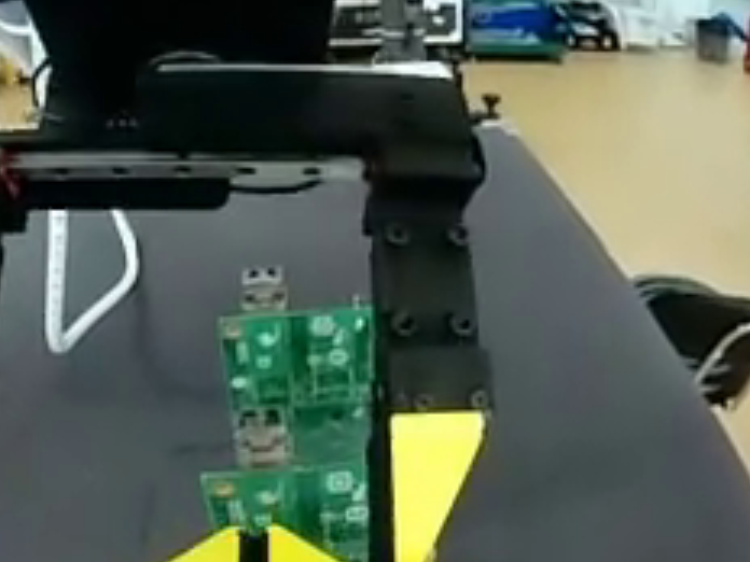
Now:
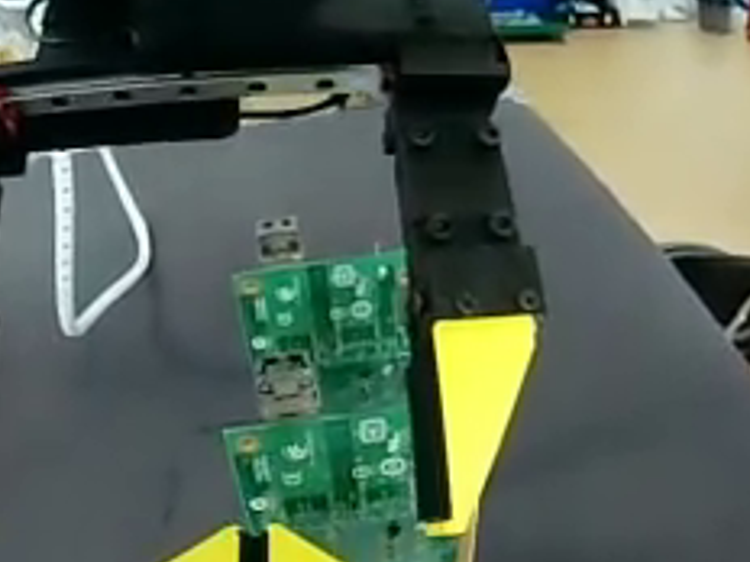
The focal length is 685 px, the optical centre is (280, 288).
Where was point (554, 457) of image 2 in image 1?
[518, 493]
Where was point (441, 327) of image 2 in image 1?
[398, 420]
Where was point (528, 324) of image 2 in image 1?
[477, 420]
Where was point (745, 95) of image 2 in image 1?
[739, 125]
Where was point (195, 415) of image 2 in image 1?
[174, 434]
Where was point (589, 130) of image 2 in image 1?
[581, 154]
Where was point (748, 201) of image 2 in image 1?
[734, 233]
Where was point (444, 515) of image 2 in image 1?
out of view
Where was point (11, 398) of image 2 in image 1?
out of view
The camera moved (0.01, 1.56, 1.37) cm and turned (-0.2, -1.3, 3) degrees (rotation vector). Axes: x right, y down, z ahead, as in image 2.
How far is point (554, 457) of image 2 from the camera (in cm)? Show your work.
In image 1: (518, 493)
Lens distortion: too large to triangulate
Estimated depth ≈ 32.7 cm
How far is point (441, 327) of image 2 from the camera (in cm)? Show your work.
In image 1: (398, 420)
Lens distortion: small
Without the rotation = (398, 420) rotated by (0.2, 1.3, -3) degrees = (421, 411)
Parallax in y = 411 − 327 = 84 px
Pixels from centre = 411 − 288 = 123 px
Depth = (focal length × move down − pixels from centre × move ahead) / parallax = (685 × 1.56 − 123 × 1.37) / 84 = (1068.6 − 168.51) / 84 = 900.09 / 84 = 10.7 cm
